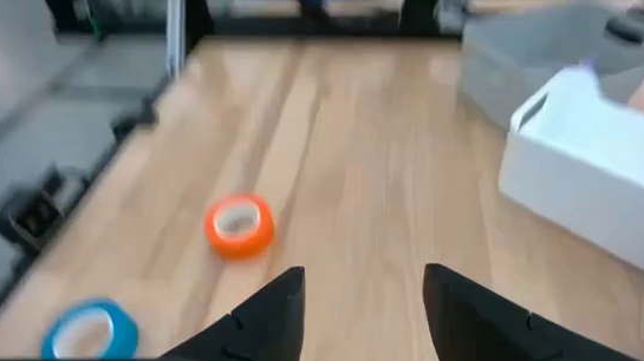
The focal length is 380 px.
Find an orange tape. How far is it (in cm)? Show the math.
Position in the image: (239, 229)
Edge pixels: (207, 234), (271, 218)
Size in the image = sqrt((271 - 207)^2 + (234 - 218)^2) = 66 px
Physical size ≈ 6.0 cm
Depth = focal length * physical size / size in the image = 380 * 6.0 / 66 = 34.5 cm
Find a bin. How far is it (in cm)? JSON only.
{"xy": [612, 175], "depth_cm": 27.9}
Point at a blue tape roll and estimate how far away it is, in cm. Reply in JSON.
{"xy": [124, 329], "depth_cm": 29.2}
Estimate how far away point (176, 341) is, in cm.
30.5
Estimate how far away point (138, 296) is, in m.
0.335
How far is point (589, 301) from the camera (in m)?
0.305
